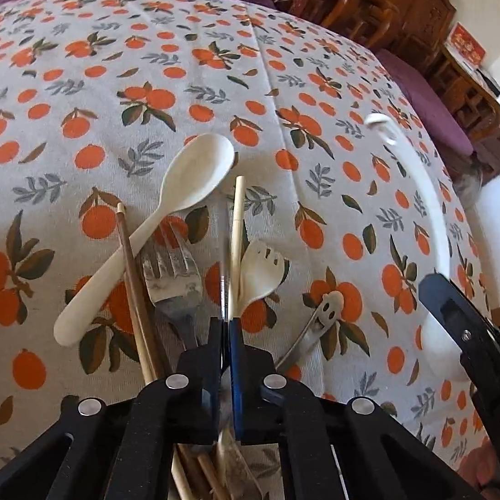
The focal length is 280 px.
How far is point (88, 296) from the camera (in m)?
0.12
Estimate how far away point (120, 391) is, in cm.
12.3
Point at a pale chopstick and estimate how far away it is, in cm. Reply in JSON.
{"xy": [138, 309], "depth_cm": 12.5}
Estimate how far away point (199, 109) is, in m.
0.20
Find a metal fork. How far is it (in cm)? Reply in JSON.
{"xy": [171, 272], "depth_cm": 13.9}
